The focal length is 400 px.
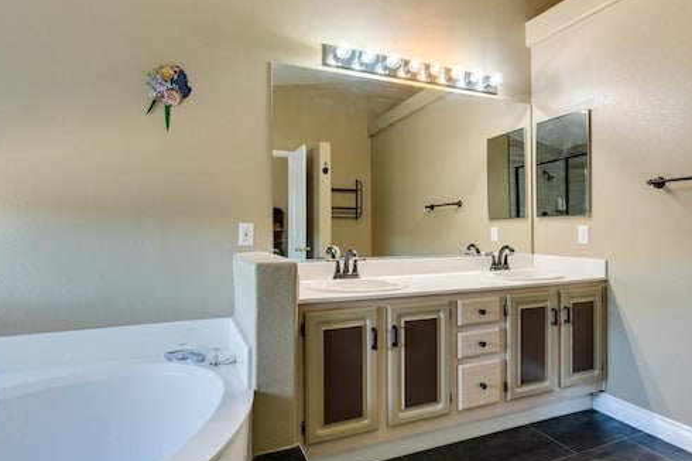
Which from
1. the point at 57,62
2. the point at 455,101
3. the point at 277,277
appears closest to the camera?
the point at 277,277

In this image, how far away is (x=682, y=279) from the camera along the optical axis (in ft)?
6.13

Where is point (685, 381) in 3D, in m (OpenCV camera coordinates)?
(1.65, 0.73, 1.87)

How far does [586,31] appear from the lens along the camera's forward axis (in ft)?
7.54

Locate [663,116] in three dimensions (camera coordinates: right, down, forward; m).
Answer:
(1.60, -0.57, 1.92)

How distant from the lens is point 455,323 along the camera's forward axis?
6.26ft

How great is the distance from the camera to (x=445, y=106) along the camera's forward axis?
2.58 metres

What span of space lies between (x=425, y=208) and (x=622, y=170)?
1106mm

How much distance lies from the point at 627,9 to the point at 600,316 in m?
1.70

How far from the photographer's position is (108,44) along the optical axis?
175 cm

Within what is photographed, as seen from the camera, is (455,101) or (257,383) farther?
(455,101)

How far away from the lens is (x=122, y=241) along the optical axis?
179 cm

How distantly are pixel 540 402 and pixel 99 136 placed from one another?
2499mm

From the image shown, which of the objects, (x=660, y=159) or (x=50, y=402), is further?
(x=660, y=159)

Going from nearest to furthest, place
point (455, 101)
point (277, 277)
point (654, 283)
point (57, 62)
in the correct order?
point (277, 277) → point (57, 62) → point (654, 283) → point (455, 101)

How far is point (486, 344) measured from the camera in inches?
77.5

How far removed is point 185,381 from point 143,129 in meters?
1.08

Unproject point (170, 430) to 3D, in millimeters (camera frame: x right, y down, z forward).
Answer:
(-636, 728, 1512)

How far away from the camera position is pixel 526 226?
268cm

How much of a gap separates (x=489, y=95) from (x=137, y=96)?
2076mm

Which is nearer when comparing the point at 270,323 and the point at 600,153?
the point at 270,323

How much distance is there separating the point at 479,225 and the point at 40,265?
2.35 metres

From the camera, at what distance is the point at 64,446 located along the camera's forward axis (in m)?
1.46
